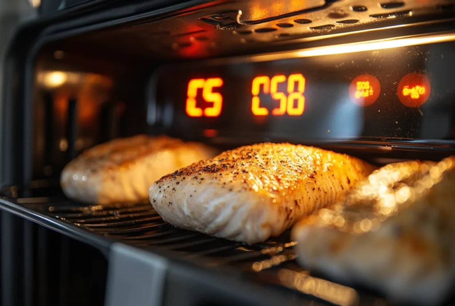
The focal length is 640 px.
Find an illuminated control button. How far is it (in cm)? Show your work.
Pixel: (414, 89)
Opposite edges: (404, 104), (423, 74)
Size in pixels = √((423 - 404)² + (104 - 74)²) = 36 px
Physical size ≈ 2.5 cm
Depth = focal length · physical size / size in pixels = 640 · 2.5 / 36 = 44.4 cm
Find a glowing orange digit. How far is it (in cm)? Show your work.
Pixel: (296, 94)
Opposite edges: (295, 115), (296, 74)
Size in pixels = √((296 - 295)² + (115 - 74)²) = 41 px
Physical size ≈ 3.3 cm
Depth = focal length · physical size / size in pixels = 640 · 3.3 / 41 = 51.5 cm
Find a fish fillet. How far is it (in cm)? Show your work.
Pixel: (254, 190)
Opposite edges: (154, 207), (373, 168)
Size in pixels = √((373 - 154)² + (207 - 168)²) = 222 px
Physical size ≈ 14.4 cm
Depth = focal length · physical size / size in pixels = 640 · 14.4 / 222 = 41.5 cm
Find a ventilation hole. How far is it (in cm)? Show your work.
Pixel: (392, 14)
Opposite edges: (370, 16), (410, 13)
Size in pixels = √((410 - 370)² + (16 - 13)²) = 40 px
Physical size ≈ 2.6 cm
Depth = focal length · physical size / size in pixels = 640 · 2.6 / 40 = 41.6 cm
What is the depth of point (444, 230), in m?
0.32
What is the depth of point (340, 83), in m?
0.48
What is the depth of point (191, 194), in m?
0.41
